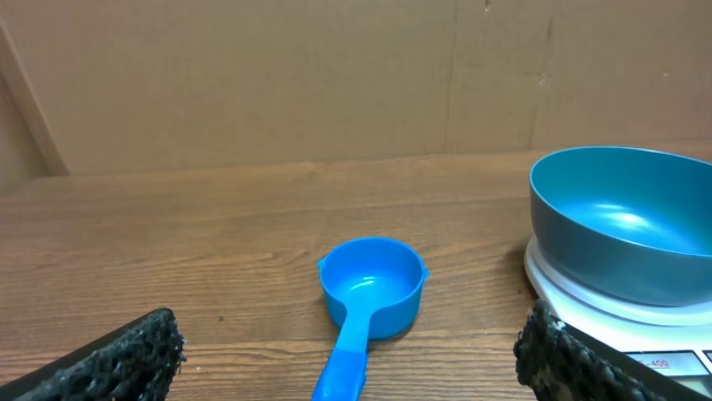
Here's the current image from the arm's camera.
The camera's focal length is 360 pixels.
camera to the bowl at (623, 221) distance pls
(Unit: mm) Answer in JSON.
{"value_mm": 341}
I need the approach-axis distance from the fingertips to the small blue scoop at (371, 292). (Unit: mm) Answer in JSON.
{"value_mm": 190}
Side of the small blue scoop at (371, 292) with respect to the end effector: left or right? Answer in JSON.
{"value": "right"}
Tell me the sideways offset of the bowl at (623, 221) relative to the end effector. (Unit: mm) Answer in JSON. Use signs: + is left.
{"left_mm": -254}
